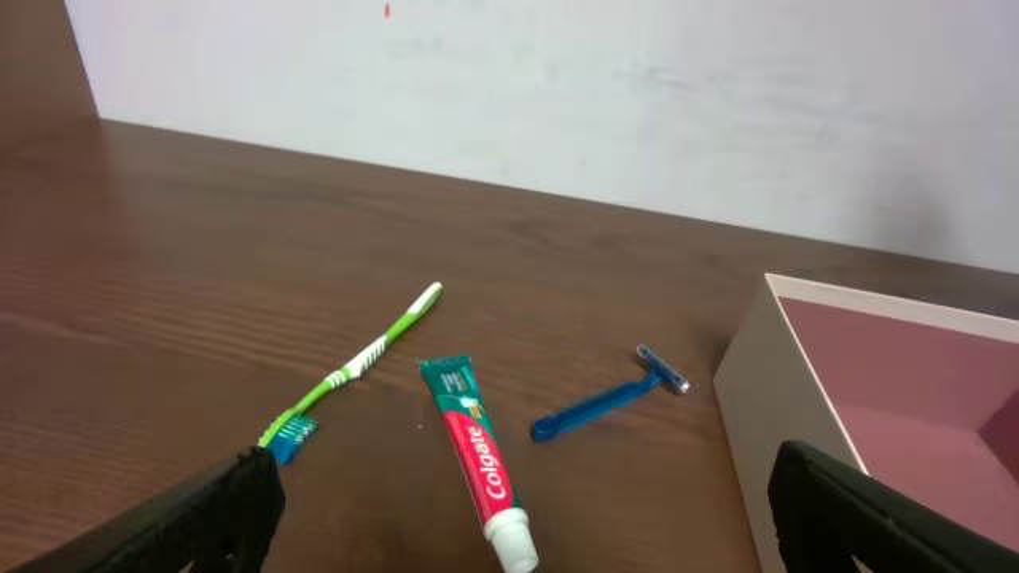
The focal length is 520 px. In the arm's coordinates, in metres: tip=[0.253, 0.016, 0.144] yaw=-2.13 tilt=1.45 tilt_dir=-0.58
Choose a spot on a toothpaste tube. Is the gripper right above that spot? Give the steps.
Toothpaste tube: pixel (448, 373)
Spot straight below the gripper: below the picture
Offset right in the picture ~ -0.018 m
Offset up in the picture ~ 0.181 m
Picture right, in the arm's axes = (cos(yaw), sin(yaw)) = (cos(-2.13), sin(-2.13)) = (-0.531, -0.848)
Picture up, in the arm's axes = (-sin(yaw), cos(yaw)) = (0.848, -0.531)
Move = offset right * picture right + offset up * picture up = -0.018 * (-0.531, -0.848) + 0.181 * (0.848, -0.531) = (0.163, -0.081) m
Goal = tip + move = (0.253, 0.016) + (0.163, -0.081) = (0.416, -0.065) m
Length of the move = sqrt(0.163**2 + (-0.081)**2) = 0.182 m
Lined up (within 0.02 m)? 0.182 >= 0.02, so no
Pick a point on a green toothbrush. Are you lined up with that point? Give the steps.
Green toothbrush: pixel (295, 427)
Spot straight below the gripper: below the picture
Offset right in the picture ~ -0.095 m
Offset up in the picture ~ 0.131 m
Picture right, in the arm's axes = (cos(yaw), sin(yaw)) = (cos(-2.13), sin(-2.13)) = (-0.531, -0.848)
Picture up, in the arm's axes = (-sin(yaw), cos(yaw)) = (0.848, -0.531)
Move = offset right * picture right + offset up * picture up = -0.095 * (-0.531, -0.848) + 0.131 * (0.848, -0.531) = (0.162, 0.011) m
Goal = tip + move = (0.253, 0.016) + (0.162, 0.011) = (0.415, 0.027) m
Length of the move = sqrt(0.162**2 + 0.011**2) = 0.162 m
Lined up (within 0.02 m)? 0.162 >= 0.02, so no
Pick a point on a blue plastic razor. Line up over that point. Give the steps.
Blue plastic razor: pixel (578, 414)
Spot straight below the gripper: below the picture
Offset right in the picture ~ 0.065 m
Offset up in the picture ~ 0.162 m
Picture right, in the arm's axes = (cos(yaw), sin(yaw)) = (cos(-2.13), sin(-2.13)) = (-0.531, -0.848)
Picture up, in the arm's axes = (-sin(yaw), cos(yaw)) = (0.848, -0.531)
Move = offset right * picture right + offset up * picture up = 0.065 * (-0.531, -0.848) + 0.162 * (0.848, -0.531) = (0.103, -0.141) m
Goal = tip + move = (0.253, 0.016) + (0.103, -0.141) = (0.356, -0.125) m
Length of the move = sqrt(0.103**2 + (-0.141)**2) = 0.175 m
Lined up before moving (within 0.02 m)? 0.175 >= 0.02, so no
